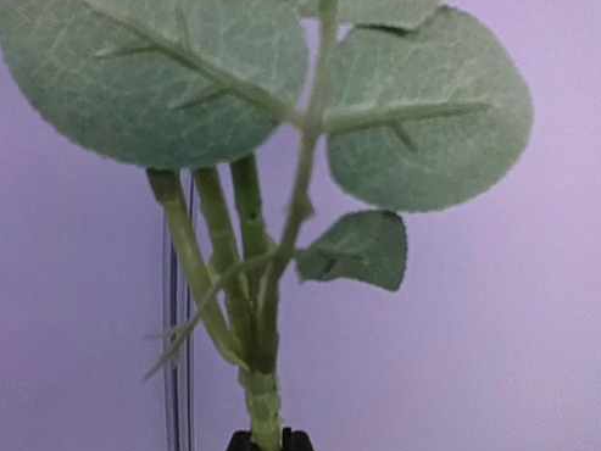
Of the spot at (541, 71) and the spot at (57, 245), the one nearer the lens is the spot at (57, 245).
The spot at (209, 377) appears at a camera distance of 53.6 centimetres.
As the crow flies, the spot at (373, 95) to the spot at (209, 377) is 54.6 centimetres.
